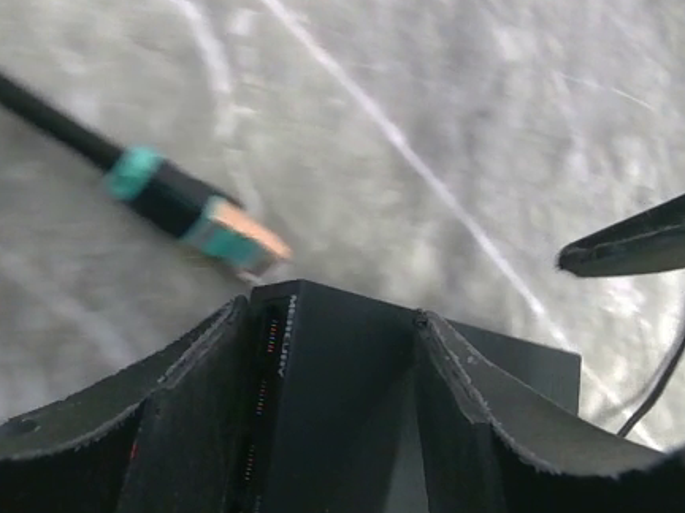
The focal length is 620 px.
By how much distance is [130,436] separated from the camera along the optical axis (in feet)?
0.255

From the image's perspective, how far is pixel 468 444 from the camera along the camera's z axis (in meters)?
0.079

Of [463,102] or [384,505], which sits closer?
[384,505]

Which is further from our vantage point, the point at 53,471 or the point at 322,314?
the point at 322,314

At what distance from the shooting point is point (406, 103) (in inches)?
7.64

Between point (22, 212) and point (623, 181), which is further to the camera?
point (623, 181)

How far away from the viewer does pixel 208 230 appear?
0.143m

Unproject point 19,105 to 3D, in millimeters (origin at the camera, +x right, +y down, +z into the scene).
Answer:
(-69, -32, 132)

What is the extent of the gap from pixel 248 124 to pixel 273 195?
20 mm

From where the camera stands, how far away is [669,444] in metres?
0.253

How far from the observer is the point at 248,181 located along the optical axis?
160 mm

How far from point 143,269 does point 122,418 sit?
2.67 inches

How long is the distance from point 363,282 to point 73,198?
0.260ft

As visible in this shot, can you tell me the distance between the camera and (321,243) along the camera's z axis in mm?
170

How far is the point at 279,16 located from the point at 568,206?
0.425ft

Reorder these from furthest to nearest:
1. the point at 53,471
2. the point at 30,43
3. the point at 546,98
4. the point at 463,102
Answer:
the point at 546,98 > the point at 463,102 > the point at 30,43 > the point at 53,471

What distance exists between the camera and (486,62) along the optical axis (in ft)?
0.712

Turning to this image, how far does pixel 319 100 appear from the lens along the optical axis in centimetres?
17.6

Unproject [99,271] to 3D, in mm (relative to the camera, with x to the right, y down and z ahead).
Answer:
(-54, 3, 138)

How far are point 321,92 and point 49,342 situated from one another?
0.317ft

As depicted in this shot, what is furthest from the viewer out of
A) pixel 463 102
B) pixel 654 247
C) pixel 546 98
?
pixel 546 98

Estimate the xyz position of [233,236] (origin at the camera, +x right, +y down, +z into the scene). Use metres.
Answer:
(-0.025, -0.005, 0.145)

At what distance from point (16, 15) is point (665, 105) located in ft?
0.875
